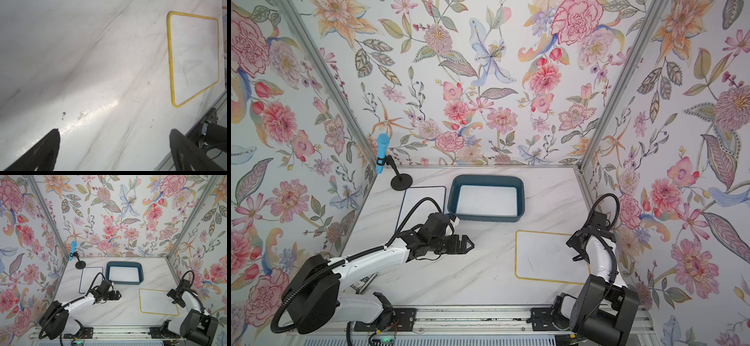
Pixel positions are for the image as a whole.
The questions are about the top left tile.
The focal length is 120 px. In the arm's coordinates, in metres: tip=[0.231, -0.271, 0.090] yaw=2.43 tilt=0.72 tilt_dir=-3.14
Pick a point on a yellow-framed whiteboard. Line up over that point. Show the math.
Yellow-framed whiteboard: at (194, 55)
Spot straight below the gripper: (85, 108)
Error right in the image ≈ 0.314 m
Error up in the image ≈ 0.083 m
Image right, in the arm's axes = (cos(yaw), sin(yaw)) = (cos(2.43), sin(2.43)) = (-0.757, 0.653)
Image up, in the arm's axes = (-sin(yaw), cos(yaw)) = (-0.653, -0.757)
Move = error right × image right + error up × image up = 0.314 × (-0.757, 0.653) + 0.083 × (-0.653, -0.757) = (-0.292, 0.142) m
New position = tip + move = (0.231, -0.271) + (-0.292, 0.142) = (-0.061, -0.129) m
Length of the move = √((-0.292)² + 0.142²) = 0.325 m
Lined up before the move (within 0.02 m)? 0.325 ≥ 0.02, so no
